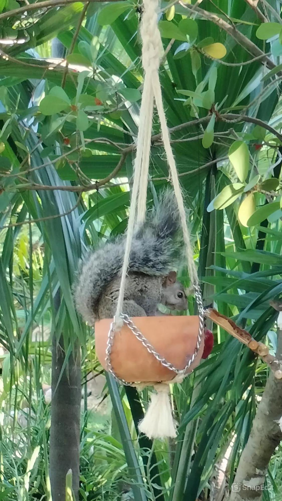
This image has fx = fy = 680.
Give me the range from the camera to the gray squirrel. It's roughly 1.235 meters from the lens.
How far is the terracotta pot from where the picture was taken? Around 1.102 meters.
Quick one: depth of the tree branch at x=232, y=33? About 1.219 meters.
